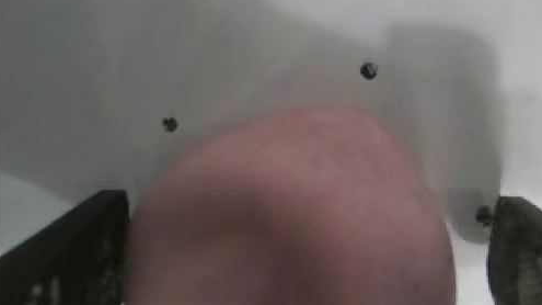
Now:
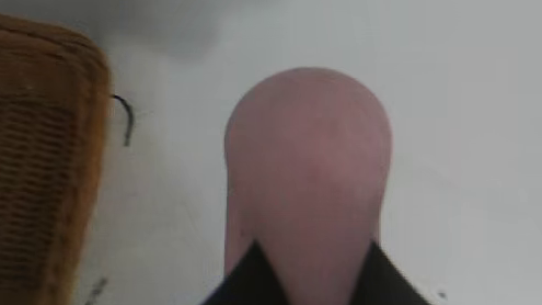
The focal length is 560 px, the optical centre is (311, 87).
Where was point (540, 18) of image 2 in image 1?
out of view
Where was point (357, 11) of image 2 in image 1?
out of view
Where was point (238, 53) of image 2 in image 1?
out of view
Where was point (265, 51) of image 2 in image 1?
out of view
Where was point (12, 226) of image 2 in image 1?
out of view
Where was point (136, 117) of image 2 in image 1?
out of view
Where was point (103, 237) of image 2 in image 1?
out of view
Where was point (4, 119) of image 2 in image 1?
out of view
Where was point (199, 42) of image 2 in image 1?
out of view
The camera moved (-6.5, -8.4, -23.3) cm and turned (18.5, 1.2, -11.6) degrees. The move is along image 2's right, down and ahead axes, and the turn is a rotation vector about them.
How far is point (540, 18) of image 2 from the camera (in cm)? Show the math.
In image 1: out of view, so can't triangulate
Depth ≈ 39.7 cm
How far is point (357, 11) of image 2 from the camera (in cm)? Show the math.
In image 1: out of view, so can't triangulate
Depth ≈ 39.9 cm
